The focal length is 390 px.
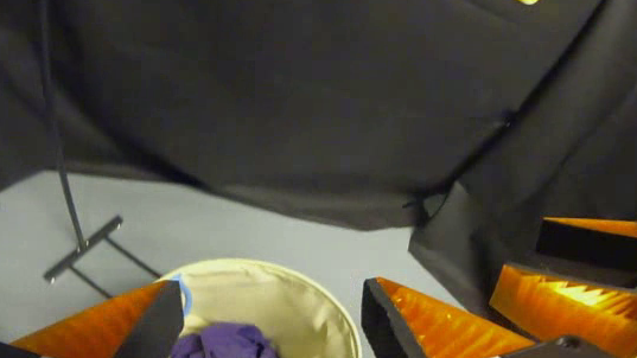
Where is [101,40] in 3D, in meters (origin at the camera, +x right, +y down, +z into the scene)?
(-0.475, -0.329, 0.679)

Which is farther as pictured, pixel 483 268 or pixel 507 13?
pixel 483 268

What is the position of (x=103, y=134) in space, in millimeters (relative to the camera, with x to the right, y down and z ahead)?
(-586, -119, 915)

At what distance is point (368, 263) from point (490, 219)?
0.454 meters

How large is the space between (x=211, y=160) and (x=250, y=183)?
5.97 inches

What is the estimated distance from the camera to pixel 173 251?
103.6 centimetres

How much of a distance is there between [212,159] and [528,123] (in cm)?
95.2

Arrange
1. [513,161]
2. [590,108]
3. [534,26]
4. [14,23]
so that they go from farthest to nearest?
[513,161] > [590,108] > [534,26] > [14,23]

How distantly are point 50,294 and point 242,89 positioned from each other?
0.816m

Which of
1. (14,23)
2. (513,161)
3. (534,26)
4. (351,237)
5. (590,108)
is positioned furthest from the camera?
(351,237)

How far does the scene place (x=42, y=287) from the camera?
800 mm

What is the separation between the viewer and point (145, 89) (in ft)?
2.648

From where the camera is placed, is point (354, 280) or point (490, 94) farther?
point (354, 280)

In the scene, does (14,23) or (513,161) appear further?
(513,161)

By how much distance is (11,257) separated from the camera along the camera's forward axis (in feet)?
2.638

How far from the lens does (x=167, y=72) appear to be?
0.776m

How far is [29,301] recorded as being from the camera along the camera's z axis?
2.485ft

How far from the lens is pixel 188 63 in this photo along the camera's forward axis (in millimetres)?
761

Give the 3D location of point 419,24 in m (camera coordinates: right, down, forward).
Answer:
(0.228, -0.367, 0.736)

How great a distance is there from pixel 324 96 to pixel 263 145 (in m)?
0.232

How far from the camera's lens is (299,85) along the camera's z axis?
0.844m

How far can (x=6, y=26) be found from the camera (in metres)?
0.600

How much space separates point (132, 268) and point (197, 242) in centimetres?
21.7
